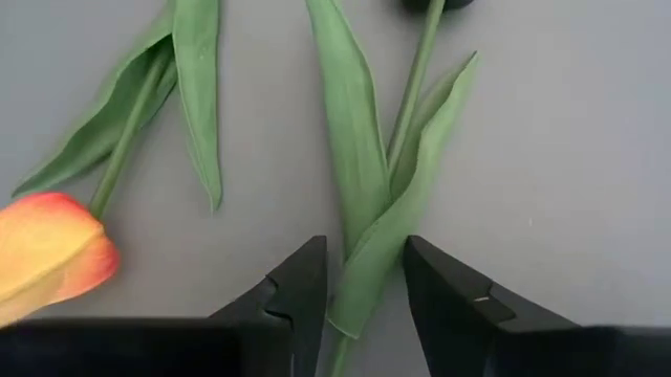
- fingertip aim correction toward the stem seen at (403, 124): Right 12 mm, up 36 mm
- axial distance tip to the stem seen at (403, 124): 20 mm
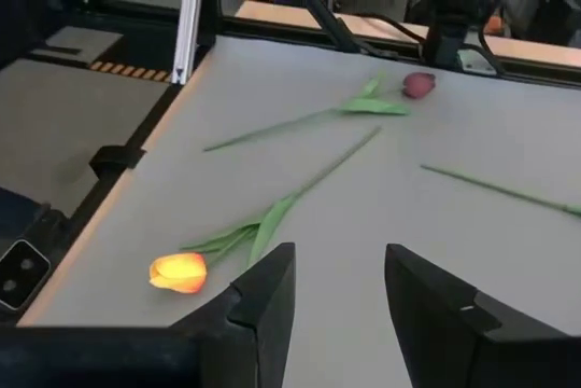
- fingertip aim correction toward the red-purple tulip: Right 139 mm, up 31 mm
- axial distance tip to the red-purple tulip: 401 mm
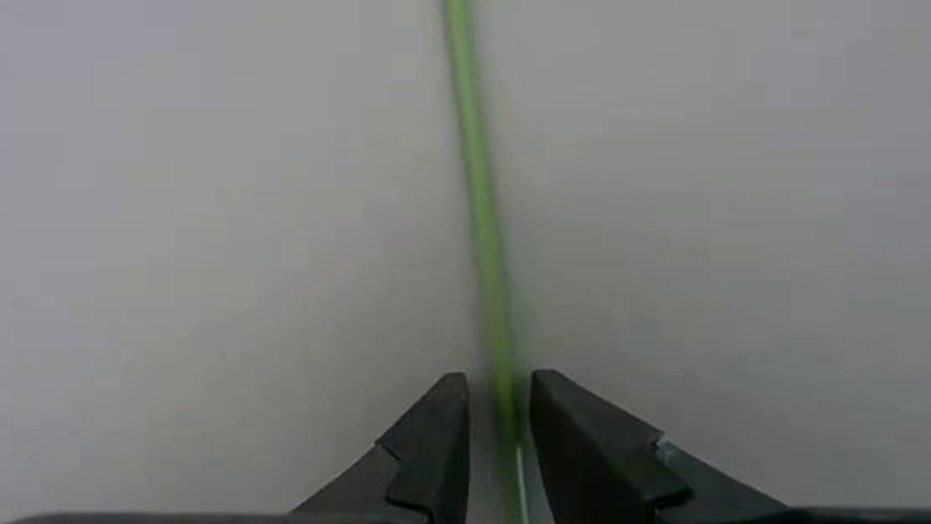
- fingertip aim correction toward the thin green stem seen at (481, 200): Left 4 mm, up 40 mm
